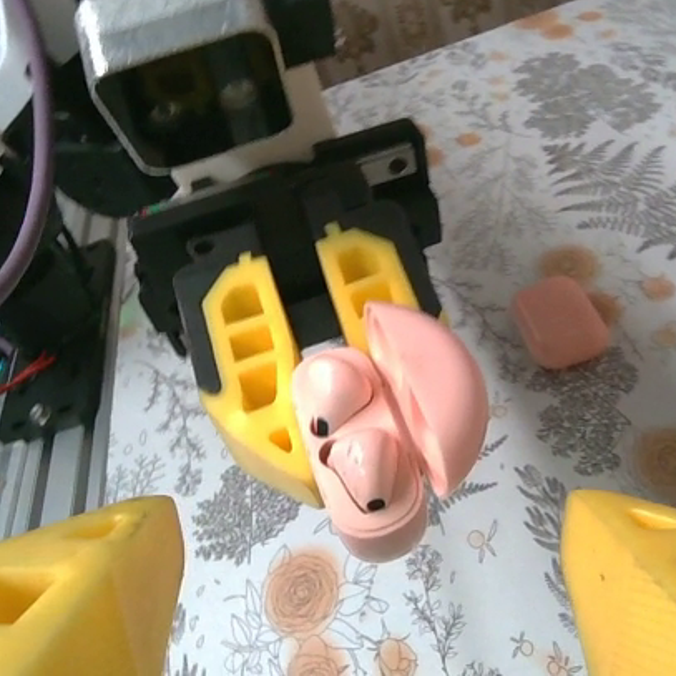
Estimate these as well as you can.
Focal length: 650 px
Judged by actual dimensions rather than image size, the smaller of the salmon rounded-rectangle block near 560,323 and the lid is the lid.
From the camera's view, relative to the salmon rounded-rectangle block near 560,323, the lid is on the left.
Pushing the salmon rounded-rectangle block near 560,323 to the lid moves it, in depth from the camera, closer
